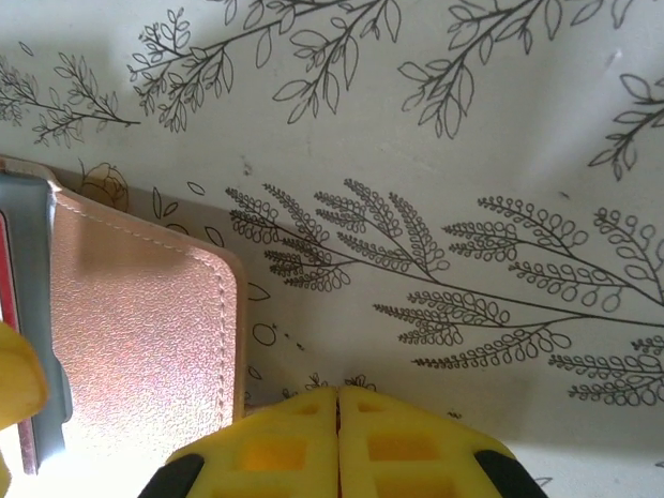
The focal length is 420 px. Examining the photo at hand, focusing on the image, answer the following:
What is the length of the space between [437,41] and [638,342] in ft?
0.201

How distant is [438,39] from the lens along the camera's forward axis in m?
0.071

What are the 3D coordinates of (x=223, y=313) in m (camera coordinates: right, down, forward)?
(-0.022, 0.013, 0.086)

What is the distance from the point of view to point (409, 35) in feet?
0.237

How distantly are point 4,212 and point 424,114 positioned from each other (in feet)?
0.345

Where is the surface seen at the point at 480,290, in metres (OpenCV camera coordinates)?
(0.028, 0.008, 0.078)

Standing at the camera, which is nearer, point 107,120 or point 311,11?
point 311,11

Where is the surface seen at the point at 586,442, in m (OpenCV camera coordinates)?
(0.047, 0.036, 0.077)

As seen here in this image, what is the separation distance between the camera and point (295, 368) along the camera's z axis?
0.099 m

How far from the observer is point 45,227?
10.8cm

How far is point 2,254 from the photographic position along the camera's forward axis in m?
0.107

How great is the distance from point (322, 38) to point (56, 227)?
80 mm

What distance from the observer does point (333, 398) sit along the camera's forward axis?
0.083 metres

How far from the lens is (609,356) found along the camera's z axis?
0.235ft

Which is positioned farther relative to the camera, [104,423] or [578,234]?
[104,423]

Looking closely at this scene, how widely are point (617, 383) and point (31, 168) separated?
14.6 centimetres

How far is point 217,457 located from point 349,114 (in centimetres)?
6.3

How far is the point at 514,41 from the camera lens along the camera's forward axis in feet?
0.218

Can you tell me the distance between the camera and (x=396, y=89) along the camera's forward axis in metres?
0.075

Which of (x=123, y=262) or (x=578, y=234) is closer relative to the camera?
(x=578, y=234)
